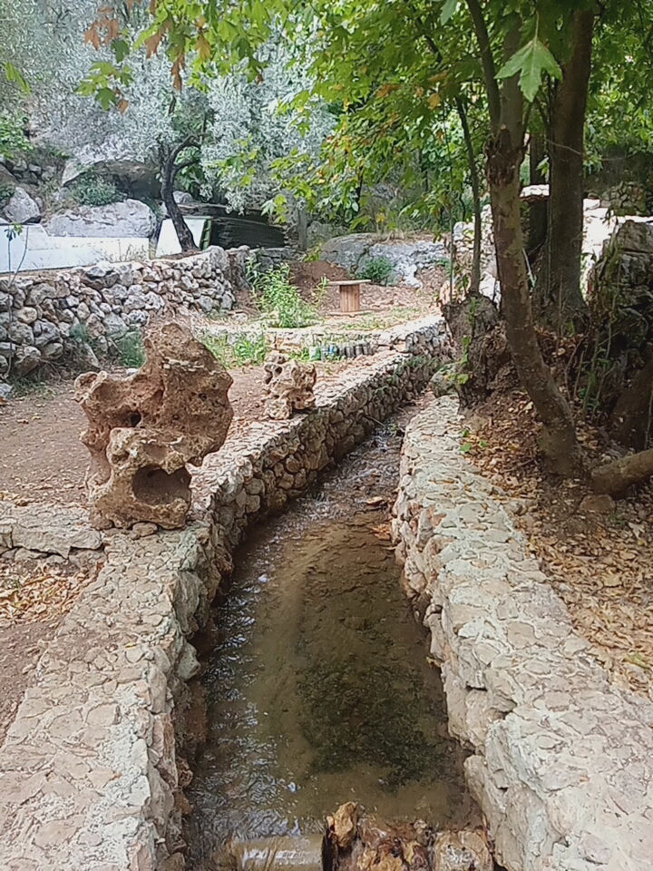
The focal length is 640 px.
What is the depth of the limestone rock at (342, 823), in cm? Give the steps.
Edge pixels: (347, 802), (343, 849)
True size ≈ 17.3 cm
Size in the image = √((347 - 343)² + (849 - 802)²) = 47 px
Distance from the camera = focal length · true size / size in the image = 640 · 17.3 / 47 = 235.6 cm
